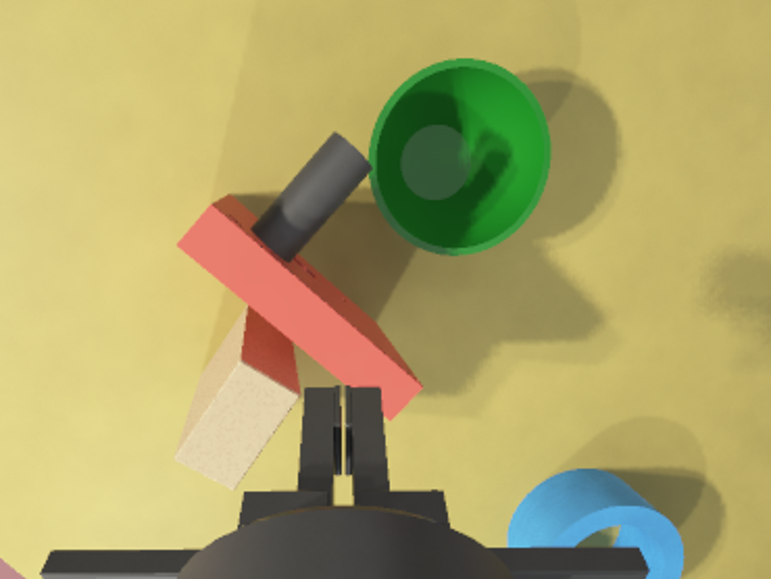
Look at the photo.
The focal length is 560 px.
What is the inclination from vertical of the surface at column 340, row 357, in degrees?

90

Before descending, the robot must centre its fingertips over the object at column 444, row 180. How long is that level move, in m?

0.11

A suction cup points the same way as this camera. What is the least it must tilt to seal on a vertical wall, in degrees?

73

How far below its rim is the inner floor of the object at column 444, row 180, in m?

0.04

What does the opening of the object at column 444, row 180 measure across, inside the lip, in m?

0.09

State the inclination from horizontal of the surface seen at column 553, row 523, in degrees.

89

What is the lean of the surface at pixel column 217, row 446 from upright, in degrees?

90

